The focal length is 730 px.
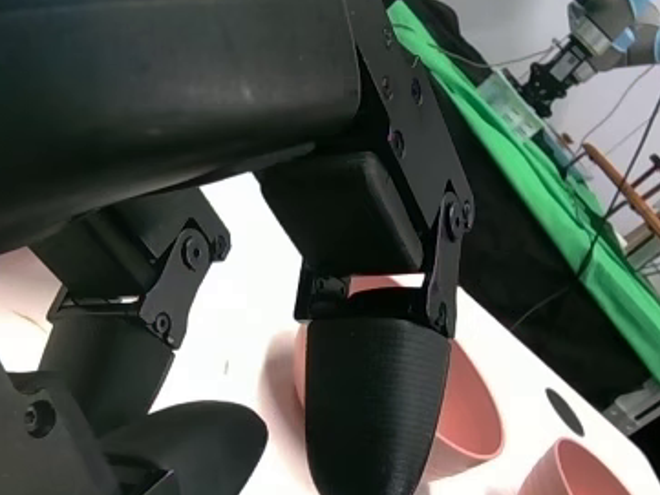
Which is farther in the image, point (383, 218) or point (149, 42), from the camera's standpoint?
point (383, 218)

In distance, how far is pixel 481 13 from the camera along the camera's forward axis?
2.025 metres

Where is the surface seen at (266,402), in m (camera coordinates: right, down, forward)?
(-0.029, 0.071, 0.330)

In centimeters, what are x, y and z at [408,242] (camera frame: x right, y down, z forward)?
(1.4, -0.1, 13.0)

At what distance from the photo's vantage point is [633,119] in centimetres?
232.2

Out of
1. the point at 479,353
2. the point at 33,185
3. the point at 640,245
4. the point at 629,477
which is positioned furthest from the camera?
the point at 640,245

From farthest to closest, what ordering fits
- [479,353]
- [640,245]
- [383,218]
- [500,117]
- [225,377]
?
[640,245] > [500,117] > [479,353] > [225,377] > [383,218]

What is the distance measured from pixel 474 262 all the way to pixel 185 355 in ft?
2.659

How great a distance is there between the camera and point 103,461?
95mm

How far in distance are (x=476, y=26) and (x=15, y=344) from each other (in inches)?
77.69

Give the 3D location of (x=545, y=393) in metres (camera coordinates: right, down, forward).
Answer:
(0.215, 0.146, 0.703)

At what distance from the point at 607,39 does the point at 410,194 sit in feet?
4.721

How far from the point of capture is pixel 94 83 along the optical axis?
0.220ft

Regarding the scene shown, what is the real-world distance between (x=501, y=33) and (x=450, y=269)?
2058 mm

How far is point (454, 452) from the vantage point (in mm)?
300

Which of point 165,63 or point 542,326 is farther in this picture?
point 542,326

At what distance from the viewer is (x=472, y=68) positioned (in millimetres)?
1253

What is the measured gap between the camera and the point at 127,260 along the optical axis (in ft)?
0.426

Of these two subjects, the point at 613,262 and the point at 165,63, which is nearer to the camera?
the point at 165,63

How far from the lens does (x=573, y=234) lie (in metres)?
1.061

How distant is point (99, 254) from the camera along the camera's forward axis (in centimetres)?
12.8

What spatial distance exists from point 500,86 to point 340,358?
43.96 inches
